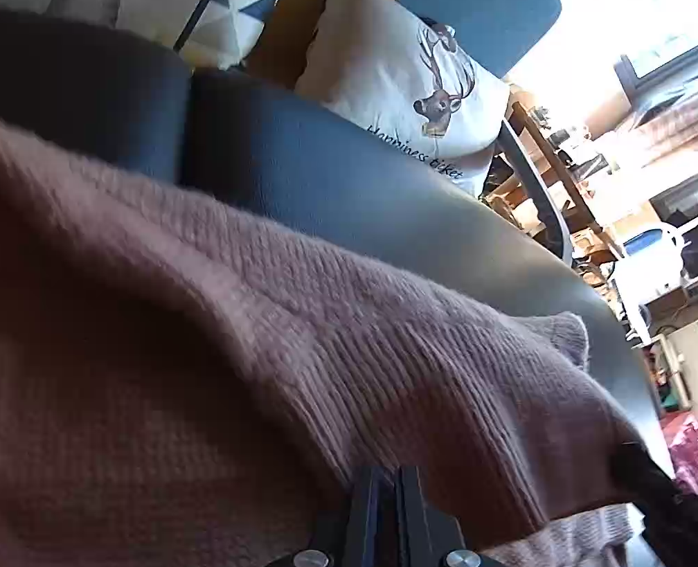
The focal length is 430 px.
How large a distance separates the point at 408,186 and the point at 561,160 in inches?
42.48

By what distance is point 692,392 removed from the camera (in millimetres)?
2047

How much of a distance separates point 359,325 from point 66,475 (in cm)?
9.2

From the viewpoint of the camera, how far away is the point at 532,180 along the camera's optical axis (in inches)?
32.27

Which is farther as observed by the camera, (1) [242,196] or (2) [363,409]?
(1) [242,196]

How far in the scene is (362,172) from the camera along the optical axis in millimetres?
286

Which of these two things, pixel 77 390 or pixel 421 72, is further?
pixel 421 72

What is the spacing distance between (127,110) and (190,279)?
0.14 m

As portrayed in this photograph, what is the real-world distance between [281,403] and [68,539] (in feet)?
0.21

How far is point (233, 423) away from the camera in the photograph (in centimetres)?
10.9

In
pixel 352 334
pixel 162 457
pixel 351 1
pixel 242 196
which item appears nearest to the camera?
pixel 162 457

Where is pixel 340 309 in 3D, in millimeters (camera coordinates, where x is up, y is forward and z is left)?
(-8, 130, 3)

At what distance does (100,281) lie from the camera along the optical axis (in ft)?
0.32

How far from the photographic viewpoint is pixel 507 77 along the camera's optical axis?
940 millimetres

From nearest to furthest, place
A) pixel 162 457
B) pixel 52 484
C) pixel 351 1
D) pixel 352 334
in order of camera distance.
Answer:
1. pixel 52 484
2. pixel 162 457
3. pixel 352 334
4. pixel 351 1

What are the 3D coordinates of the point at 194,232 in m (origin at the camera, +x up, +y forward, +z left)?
(0.016, 0.118, 0.045)

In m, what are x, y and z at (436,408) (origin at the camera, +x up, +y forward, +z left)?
(-0.035, 0.116, -0.025)

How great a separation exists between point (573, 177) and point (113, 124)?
128.8cm

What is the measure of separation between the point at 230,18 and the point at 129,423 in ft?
1.94

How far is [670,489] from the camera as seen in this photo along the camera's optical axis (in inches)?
5.09

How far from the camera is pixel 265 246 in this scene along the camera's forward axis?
131mm

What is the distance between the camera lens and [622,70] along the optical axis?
122.8cm

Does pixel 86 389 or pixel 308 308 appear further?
pixel 308 308
